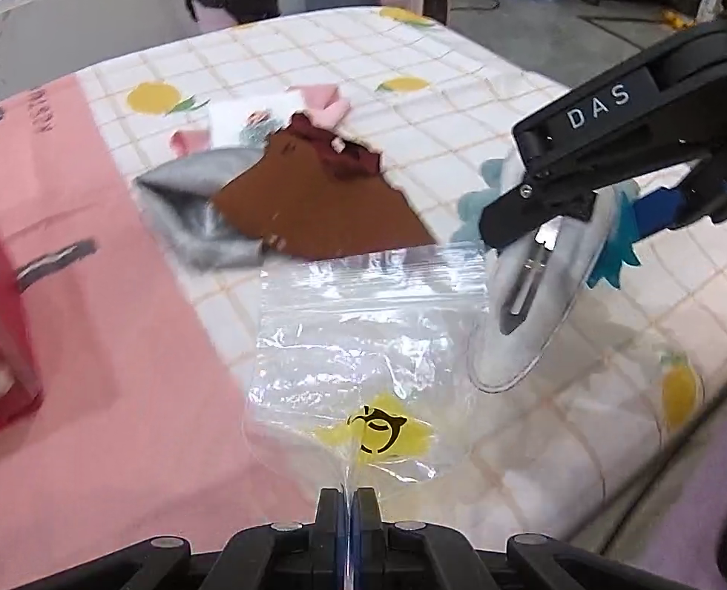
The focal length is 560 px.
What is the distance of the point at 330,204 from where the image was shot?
1.045 feet

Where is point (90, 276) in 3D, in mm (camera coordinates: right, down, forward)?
(-157, -15, 293)

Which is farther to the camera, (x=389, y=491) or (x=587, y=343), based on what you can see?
(x=587, y=343)

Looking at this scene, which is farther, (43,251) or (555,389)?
(43,251)

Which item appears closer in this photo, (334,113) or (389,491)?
(389,491)

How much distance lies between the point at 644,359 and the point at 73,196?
375mm

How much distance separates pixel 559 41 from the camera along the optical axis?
178.3 cm

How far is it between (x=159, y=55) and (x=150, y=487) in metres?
0.46

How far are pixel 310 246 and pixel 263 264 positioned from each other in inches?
1.08

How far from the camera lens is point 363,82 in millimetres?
470

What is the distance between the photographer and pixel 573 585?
0.07m

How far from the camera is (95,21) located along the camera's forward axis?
4.418 feet

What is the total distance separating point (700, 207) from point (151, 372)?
0.27 m

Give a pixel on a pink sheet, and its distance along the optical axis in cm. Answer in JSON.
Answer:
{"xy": [114, 350], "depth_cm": 25.7}

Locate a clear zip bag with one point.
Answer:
(366,350)

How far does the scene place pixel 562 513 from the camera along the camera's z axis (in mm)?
214

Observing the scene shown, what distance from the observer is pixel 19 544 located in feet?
0.60

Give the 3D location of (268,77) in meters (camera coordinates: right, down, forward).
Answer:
(-0.085, -0.201, 0.476)

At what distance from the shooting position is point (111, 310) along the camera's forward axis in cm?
27.5
